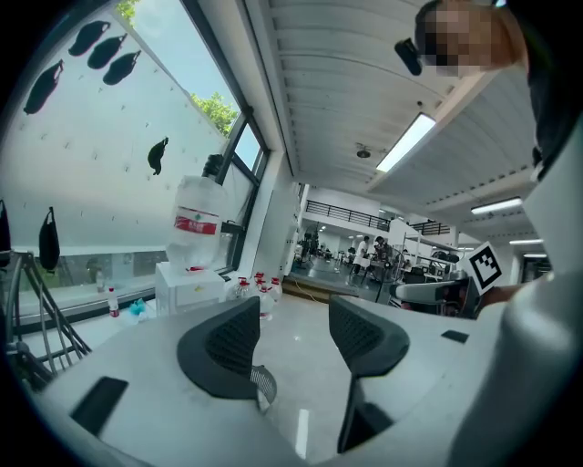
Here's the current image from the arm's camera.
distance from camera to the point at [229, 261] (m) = 2.09
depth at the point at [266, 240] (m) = 2.15
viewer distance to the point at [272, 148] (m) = 2.19
